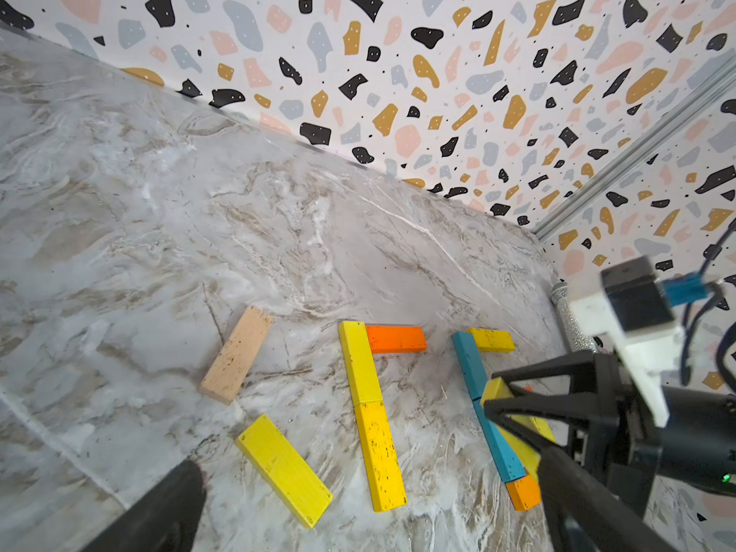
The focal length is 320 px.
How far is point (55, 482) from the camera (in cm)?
20.8
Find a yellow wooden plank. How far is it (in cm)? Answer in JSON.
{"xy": [385, 474], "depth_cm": 30.1}
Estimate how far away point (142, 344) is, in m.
0.272
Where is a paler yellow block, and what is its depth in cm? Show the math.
Position in the image: (304, 494)
Endpoints: (249, 427), (321, 514)
Size in pixels = sqrt((321 - 249)^2 + (514 - 427)^2) = 113 px
Physical size ≈ 8.8 cm
Depth = focal length * physical size / size in pixels = 320 * 8.8 / 113 = 24.9 cm
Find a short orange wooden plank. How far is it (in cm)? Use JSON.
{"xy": [391, 338], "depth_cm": 39.2}
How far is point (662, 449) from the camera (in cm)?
20.1
